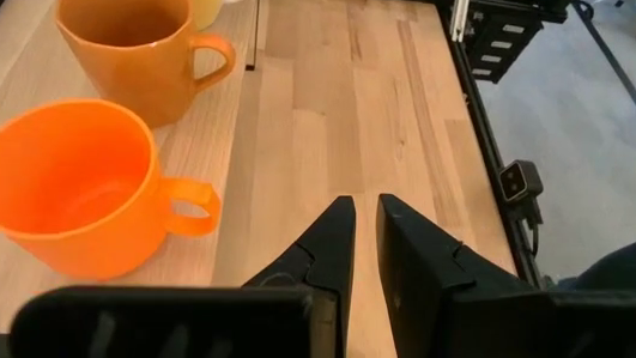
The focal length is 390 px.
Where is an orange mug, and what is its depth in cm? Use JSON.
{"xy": [70, 189], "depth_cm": 25.4}
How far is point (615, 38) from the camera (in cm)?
252.7
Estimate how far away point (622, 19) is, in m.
2.707
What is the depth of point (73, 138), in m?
0.234
